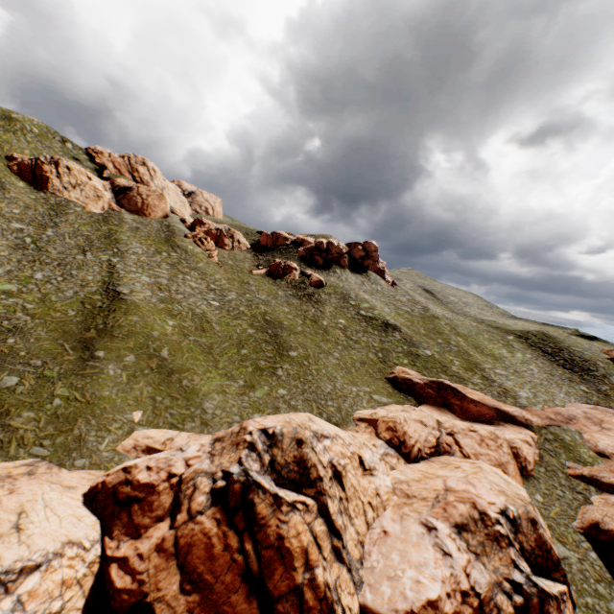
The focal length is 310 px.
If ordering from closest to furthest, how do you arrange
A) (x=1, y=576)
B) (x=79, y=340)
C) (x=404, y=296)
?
1. (x=1, y=576)
2. (x=79, y=340)
3. (x=404, y=296)

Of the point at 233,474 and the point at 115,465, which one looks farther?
the point at 115,465

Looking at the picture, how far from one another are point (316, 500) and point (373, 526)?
19.7ft

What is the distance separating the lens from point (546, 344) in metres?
60.6

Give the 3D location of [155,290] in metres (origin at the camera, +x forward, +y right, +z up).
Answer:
(41.91, -20.63, 2.29)

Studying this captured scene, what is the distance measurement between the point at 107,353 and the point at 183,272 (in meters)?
21.1

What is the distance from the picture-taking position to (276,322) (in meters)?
45.9

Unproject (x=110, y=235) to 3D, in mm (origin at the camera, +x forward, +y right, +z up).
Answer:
(49094, -31374, 11430)

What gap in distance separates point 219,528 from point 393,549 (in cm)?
1132

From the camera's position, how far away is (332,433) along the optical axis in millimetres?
23734

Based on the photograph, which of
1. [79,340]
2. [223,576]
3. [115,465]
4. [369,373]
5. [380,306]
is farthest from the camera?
[380,306]

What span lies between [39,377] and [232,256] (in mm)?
41192

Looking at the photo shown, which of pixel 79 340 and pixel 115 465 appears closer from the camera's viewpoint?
pixel 115 465

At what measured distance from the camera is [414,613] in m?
15.7

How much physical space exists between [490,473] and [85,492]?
1134 inches

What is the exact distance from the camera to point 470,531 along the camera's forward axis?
1989 cm

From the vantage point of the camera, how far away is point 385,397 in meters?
37.8

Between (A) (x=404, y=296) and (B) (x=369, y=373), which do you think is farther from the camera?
(A) (x=404, y=296)

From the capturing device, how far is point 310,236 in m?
73.9

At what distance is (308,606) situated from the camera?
1599 centimetres

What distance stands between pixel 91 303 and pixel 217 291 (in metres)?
17.4

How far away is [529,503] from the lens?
22.5 meters

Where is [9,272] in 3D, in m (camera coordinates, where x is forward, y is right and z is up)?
(35.12, -34.08, 3.90)
